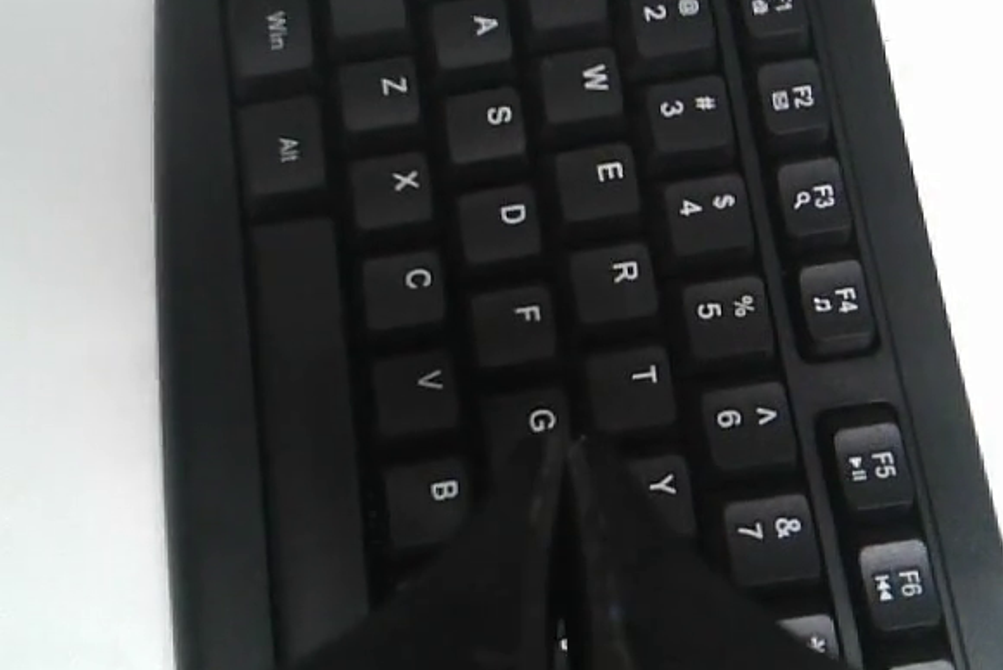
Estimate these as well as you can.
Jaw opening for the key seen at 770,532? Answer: 15 mm
